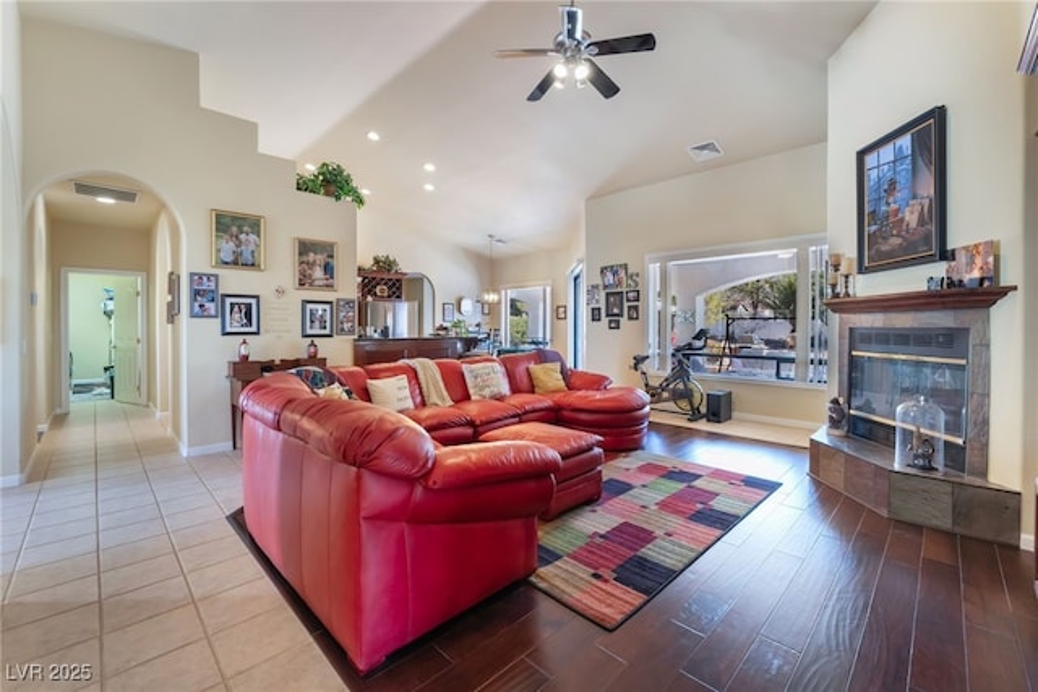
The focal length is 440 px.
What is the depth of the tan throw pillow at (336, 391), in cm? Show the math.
Endpoints: (313, 390), (352, 392)
Physical size ~ 28.0 cm
Apparent size = sqrt((352 - 313)**2 + (392 - 390)**2) = 39 px
Depth = focal length * physical size / apparent size = 440 * 28.0 / 39 = 315.9 cm
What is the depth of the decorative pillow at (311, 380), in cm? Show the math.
Endpoints: (288, 371), (339, 382)
Physical size ~ 38.0 cm
Apparent size = sqrt((339 - 288)**2 + (382 - 371)**2) = 52 px
Depth = focal length * physical size / apparent size = 440 * 38.0 / 52 = 321.5 cm
